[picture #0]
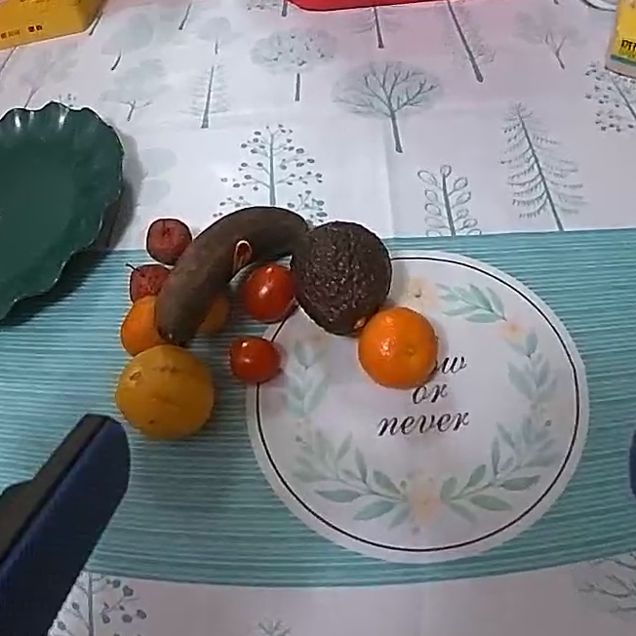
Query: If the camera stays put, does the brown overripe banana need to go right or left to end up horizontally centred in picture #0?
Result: right
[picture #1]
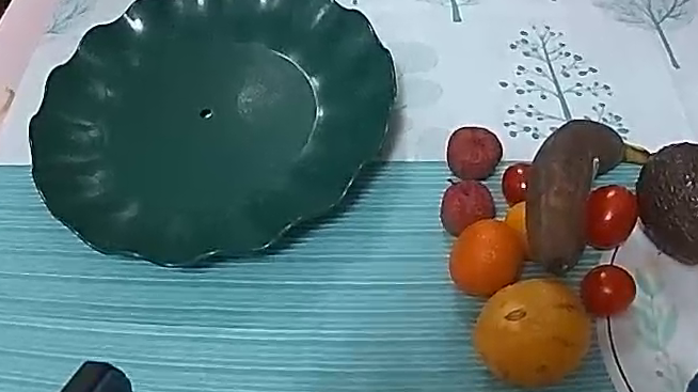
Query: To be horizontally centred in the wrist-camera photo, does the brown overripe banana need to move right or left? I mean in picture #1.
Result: left
